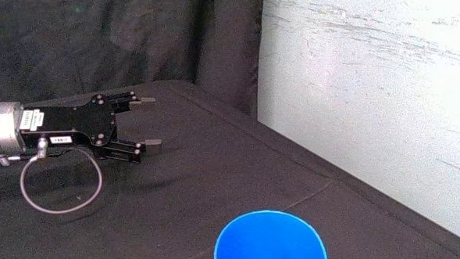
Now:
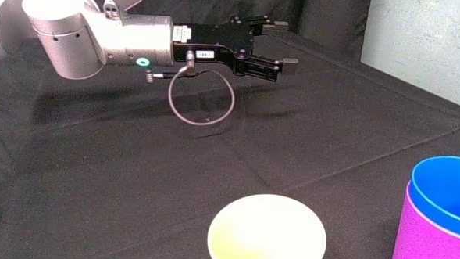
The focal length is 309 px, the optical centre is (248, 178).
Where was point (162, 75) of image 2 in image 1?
[19, 157]
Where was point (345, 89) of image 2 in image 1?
[228, 149]
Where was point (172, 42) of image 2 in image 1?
[19, 131]
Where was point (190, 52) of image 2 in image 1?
[42, 139]
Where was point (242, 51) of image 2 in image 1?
[100, 136]
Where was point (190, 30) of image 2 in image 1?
[42, 114]
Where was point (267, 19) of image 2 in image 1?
[133, 95]
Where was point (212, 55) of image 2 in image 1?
[69, 140]
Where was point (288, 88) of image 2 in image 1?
[173, 150]
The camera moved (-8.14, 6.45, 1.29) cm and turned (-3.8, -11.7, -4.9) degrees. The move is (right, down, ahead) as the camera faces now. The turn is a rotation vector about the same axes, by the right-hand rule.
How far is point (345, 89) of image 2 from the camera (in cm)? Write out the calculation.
Match in image 1: (228, 149)
Lens distortion: small
Without the rotation = (228, 149) rotated by (3.8, 11.7, 4.9) degrees = (295, 129)
Disparity in x = 295 - 345 = -50 px
Pixels from centre = 295 - 248 = 47 px
Depth = (focal length * move right - pixels from centre * move ahead) / disparity = (309 * (-8.14) - 47 * 1.29) / (-50) = (-2515.26 - 60.63) / (-50) = -2575.89 / (-50) = 51.5 cm
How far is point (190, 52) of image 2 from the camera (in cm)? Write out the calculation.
Match in image 1: (42, 139)
Lens distortion: small
Without the rotation = (42, 139) rotated by (3.8, 11.7, 4.9) degrees = (126, 110)
Disparity in x = 126 - 190 = -64 px
Pixels from centre = 126 - 248 = -122 px
Depth = (focal length * move right - pixels from centre * move ahead) / disparity = (309 * (-8.14) - (-122) * 1.29) / (-64) = (-2515.26 - (-157.38)) / (-64) = -2357.88 / (-64) = 36.8 cm
